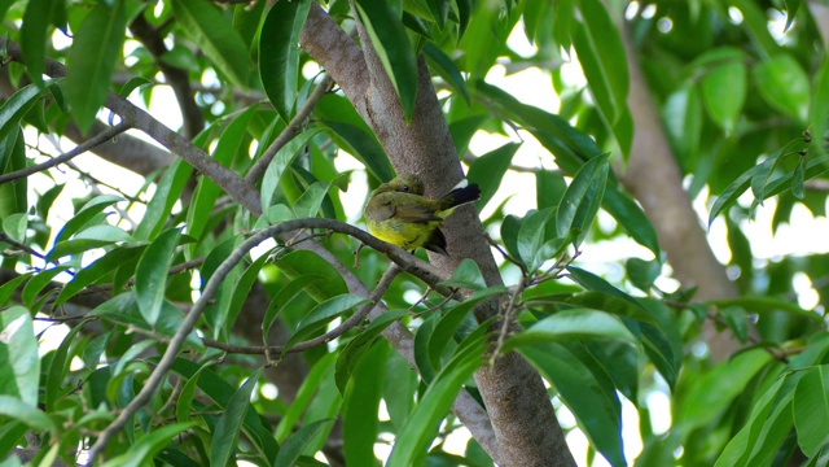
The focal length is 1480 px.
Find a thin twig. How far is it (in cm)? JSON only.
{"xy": [289, 131], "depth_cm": 91.9}
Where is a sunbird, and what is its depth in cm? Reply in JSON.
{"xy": [413, 213], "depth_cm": 102.3}
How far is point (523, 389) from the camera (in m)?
0.87
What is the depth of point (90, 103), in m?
0.71
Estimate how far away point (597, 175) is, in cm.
81.8
